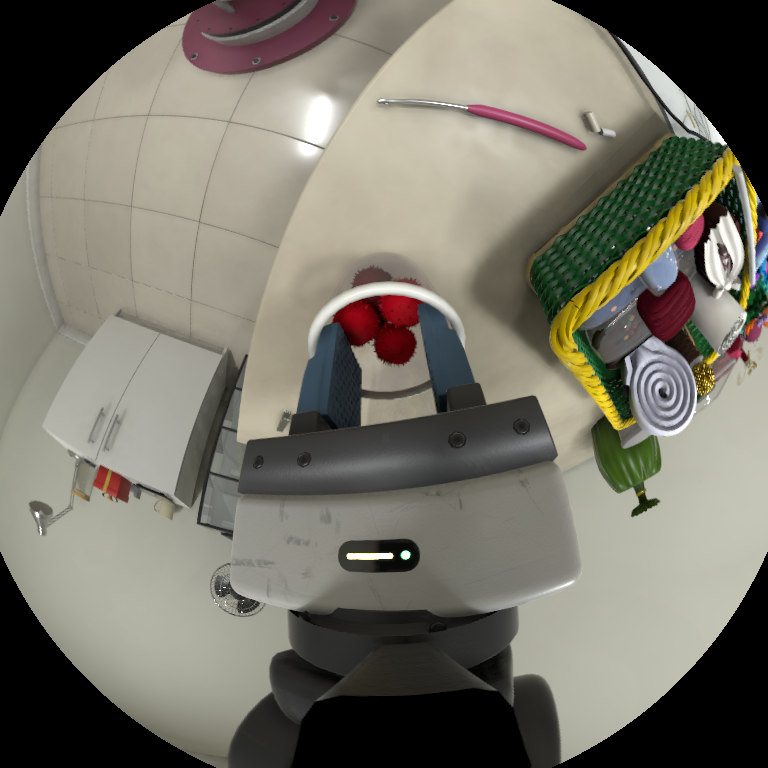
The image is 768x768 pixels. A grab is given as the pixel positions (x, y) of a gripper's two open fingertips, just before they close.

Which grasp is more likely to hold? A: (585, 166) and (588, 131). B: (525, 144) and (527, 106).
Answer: B

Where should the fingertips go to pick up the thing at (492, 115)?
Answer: [[492, 137], [495, 94]]

